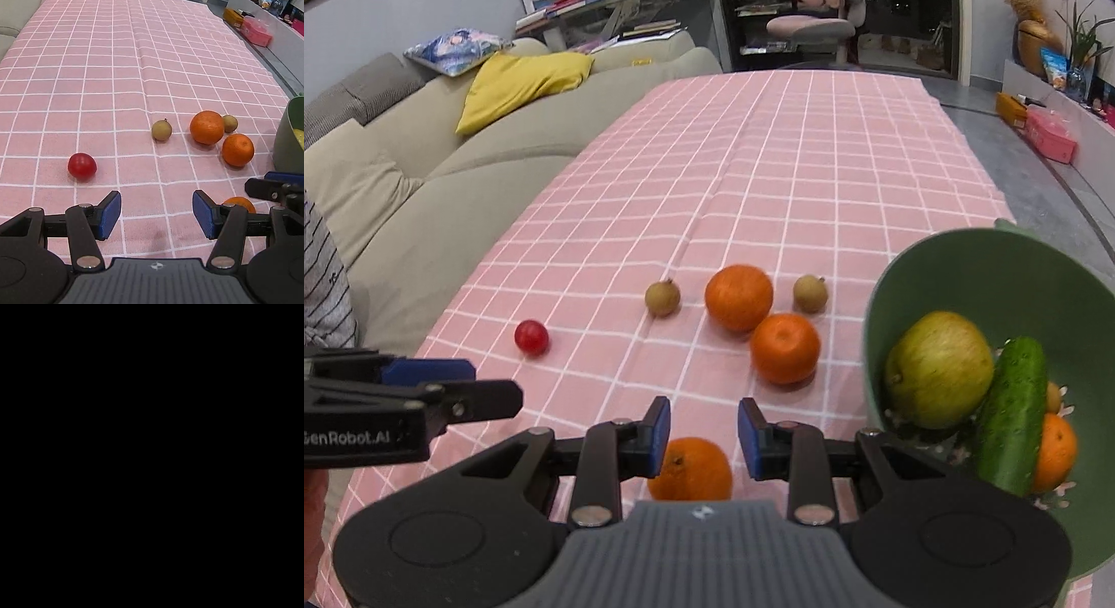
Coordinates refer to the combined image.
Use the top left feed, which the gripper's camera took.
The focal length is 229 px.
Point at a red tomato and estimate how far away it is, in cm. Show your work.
Position in the image: (81, 166)
Endpoints: (70, 157), (94, 176)
Size in pixels = √((94 - 70)² + (176 - 157)²) = 31 px
Real size ≈ 3.3 cm
Distance = focal length × real size / size in pixels = 229 × 3.3 / 31 = 24.4 cm
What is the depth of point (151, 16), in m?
0.608
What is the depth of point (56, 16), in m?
0.515
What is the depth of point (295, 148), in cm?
23.7
